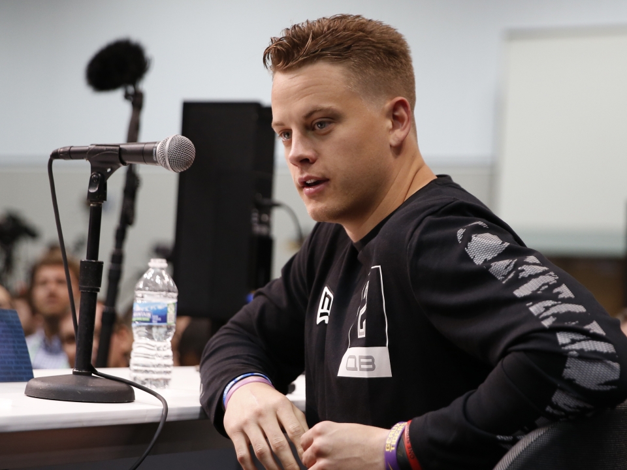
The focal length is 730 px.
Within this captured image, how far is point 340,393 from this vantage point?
0.99m

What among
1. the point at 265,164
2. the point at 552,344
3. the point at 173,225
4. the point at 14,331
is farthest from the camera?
the point at 173,225

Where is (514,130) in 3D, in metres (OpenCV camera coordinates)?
(1.06, -0.55, 3.88)

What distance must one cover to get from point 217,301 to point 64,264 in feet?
1.98

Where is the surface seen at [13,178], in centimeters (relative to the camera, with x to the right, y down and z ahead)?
(-198, -37, 476)

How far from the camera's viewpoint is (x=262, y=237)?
1.87 meters

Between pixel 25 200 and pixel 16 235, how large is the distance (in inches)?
9.7

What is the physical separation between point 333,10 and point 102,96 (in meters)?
1.58

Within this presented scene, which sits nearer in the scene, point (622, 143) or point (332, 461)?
point (332, 461)

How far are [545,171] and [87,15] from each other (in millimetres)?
3054

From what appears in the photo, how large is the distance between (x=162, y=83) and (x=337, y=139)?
3.73m

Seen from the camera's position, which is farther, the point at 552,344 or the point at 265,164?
the point at 265,164

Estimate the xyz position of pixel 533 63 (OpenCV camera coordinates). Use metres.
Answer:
(1.15, -0.90, 3.85)

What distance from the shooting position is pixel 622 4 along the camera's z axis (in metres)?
3.92

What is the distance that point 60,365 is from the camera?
3.29 metres

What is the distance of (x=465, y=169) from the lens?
13.2ft

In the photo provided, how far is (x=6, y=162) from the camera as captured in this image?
15.8 ft

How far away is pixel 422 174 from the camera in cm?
112

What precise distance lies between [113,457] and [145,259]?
11.2 ft

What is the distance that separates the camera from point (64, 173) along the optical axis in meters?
4.49

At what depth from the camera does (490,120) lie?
4.03 m

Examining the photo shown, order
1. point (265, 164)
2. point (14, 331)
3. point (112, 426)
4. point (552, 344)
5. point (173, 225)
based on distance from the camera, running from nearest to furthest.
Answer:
point (552, 344) → point (112, 426) → point (14, 331) → point (265, 164) → point (173, 225)

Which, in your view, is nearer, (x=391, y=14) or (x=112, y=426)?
(x=112, y=426)
